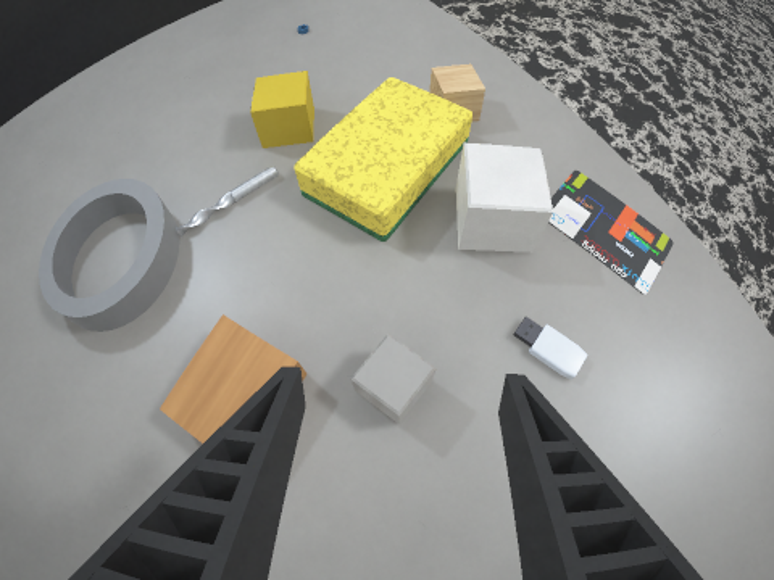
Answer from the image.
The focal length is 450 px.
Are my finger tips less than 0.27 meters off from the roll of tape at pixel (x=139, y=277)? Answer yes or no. Yes.
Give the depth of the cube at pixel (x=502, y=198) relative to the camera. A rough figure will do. Approximately 0.22 meters.
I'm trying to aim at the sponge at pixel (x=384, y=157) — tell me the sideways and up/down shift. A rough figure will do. Left: 0.01 meters, then up: 0.02 meters.
